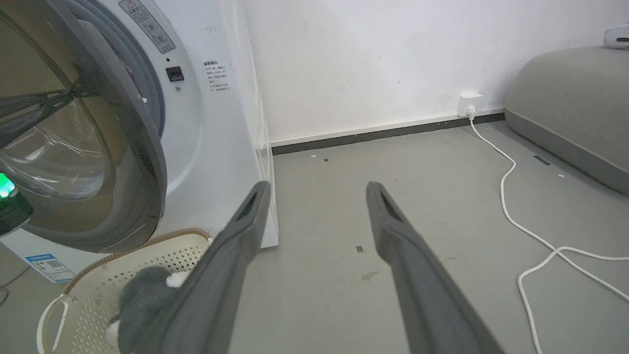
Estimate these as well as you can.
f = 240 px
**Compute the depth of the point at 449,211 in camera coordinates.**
735 millimetres

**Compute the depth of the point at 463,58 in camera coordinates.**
970 millimetres

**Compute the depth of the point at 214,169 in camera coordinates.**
478 millimetres

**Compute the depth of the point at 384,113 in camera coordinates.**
1044 millimetres

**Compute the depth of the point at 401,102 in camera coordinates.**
1038 millimetres

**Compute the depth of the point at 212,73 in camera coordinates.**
376 millimetres

